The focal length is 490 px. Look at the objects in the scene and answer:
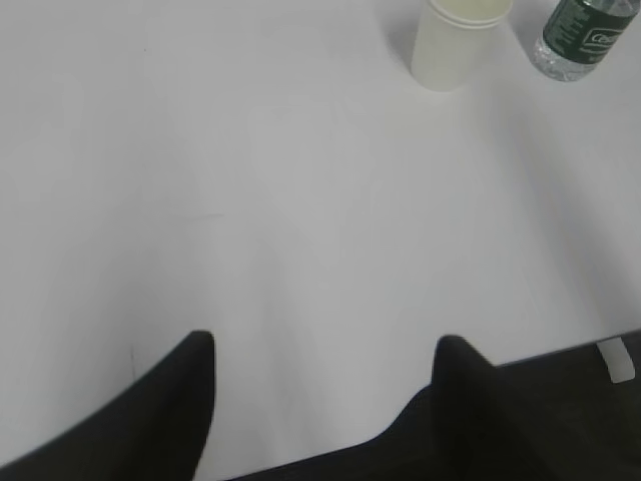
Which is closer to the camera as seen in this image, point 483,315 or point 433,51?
point 483,315

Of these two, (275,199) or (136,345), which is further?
(275,199)

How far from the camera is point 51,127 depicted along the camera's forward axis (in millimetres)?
393

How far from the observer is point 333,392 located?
312 mm

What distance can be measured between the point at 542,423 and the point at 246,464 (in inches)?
9.75

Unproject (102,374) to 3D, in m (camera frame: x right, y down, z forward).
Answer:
(-0.134, 0.093, 0.306)

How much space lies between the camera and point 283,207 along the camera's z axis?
37.4 cm

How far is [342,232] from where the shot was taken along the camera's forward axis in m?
0.368

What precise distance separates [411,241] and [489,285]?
0.063 m

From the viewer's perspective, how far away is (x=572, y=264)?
371 mm

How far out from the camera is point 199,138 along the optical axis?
15.72 inches

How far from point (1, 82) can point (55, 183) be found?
117mm

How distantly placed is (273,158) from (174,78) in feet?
0.391

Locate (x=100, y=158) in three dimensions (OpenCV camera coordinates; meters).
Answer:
(-0.169, -0.050, 0.382)

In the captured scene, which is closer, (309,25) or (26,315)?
(26,315)

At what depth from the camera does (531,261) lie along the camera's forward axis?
369mm

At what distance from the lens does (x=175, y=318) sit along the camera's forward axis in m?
0.327

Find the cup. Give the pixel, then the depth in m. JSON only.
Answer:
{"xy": [452, 43], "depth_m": 0.393}
